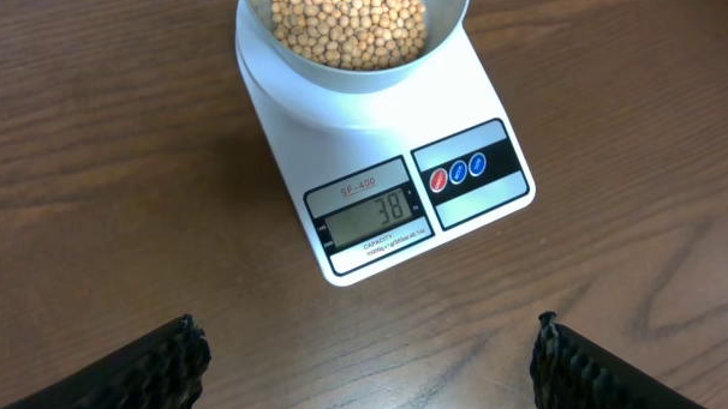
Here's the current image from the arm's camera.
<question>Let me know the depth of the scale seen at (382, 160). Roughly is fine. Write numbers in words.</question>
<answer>Ten inches.</answer>
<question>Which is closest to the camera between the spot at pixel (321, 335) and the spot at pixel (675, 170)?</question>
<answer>The spot at pixel (321, 335).</answer>
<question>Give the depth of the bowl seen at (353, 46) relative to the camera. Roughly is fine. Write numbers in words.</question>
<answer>Nine inches.</answer>
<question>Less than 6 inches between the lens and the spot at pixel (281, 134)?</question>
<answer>Nope.</answer>
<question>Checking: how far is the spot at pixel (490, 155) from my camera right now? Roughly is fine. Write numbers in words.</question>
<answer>Ten inches.</answer>
